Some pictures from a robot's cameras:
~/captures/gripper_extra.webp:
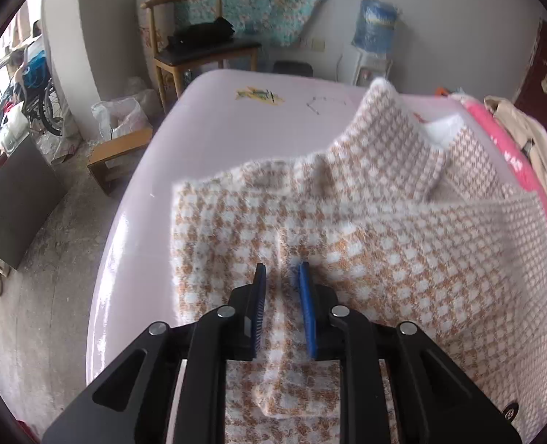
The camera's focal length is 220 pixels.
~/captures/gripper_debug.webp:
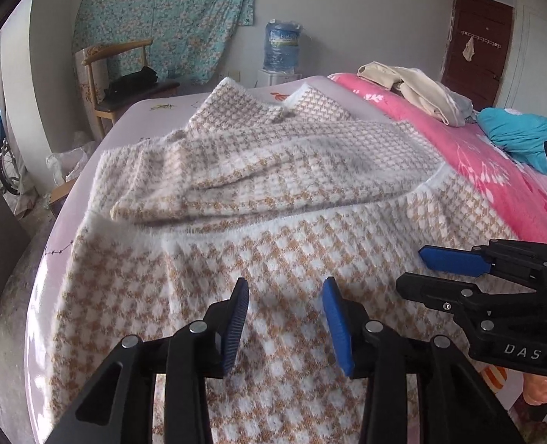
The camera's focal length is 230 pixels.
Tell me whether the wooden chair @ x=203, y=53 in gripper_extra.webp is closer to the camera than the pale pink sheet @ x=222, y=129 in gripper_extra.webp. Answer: Nope.
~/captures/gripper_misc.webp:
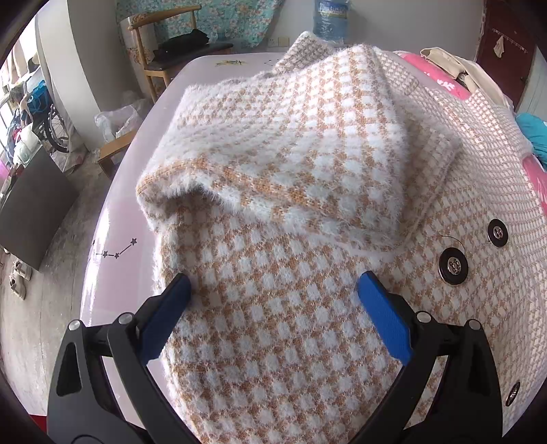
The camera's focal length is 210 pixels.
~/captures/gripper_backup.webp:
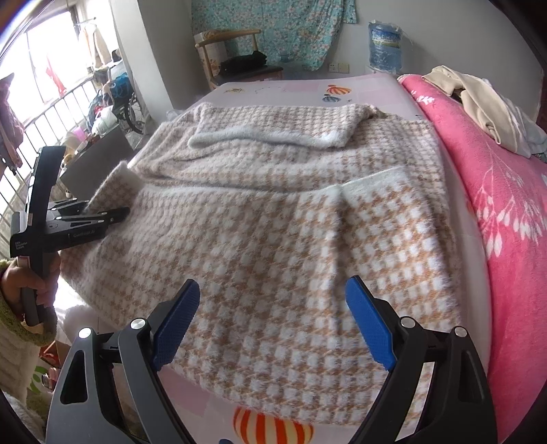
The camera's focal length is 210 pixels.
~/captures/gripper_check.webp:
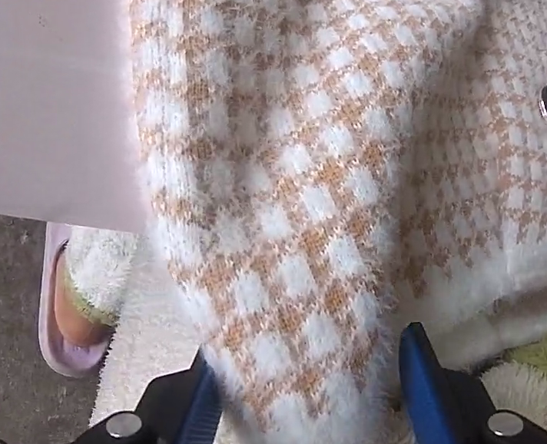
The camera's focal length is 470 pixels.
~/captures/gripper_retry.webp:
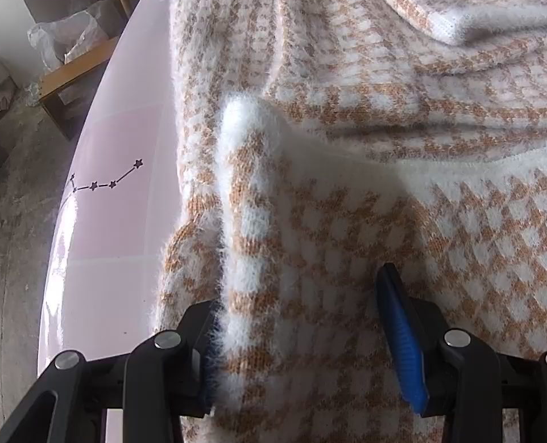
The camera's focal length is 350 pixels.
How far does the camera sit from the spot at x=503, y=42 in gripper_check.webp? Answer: 0.183 m.
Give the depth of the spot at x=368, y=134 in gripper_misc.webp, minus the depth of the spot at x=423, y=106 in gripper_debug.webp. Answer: -0.339 m.
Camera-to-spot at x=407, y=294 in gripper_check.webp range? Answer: 0.131 m.
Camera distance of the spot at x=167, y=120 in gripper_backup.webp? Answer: 1.376 m.
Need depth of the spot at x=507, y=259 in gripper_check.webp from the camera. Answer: 0.151 m.
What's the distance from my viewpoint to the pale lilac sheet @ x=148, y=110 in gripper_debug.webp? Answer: 0.434 m.
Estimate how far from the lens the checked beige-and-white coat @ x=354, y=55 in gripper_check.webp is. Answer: 0.131 m.
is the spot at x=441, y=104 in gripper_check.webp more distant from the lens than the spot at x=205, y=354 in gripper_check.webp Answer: Yep.
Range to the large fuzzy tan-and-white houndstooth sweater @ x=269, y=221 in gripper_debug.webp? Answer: 0.172 m.
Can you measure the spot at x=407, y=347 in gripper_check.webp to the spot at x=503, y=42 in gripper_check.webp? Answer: 0.153 m.
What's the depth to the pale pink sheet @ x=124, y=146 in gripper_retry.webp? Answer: 0.191 m.
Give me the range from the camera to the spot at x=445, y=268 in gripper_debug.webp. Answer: 0.136 m.
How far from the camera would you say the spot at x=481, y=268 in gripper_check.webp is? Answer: 0.146 m.
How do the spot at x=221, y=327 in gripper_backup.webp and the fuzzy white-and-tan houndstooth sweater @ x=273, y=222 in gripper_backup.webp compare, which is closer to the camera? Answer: The spot at x=221, y=327 in gripper_backup.webp.
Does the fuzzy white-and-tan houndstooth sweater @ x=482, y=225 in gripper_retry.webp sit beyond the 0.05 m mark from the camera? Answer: Yep.
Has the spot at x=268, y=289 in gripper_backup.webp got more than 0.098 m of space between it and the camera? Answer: Yep.
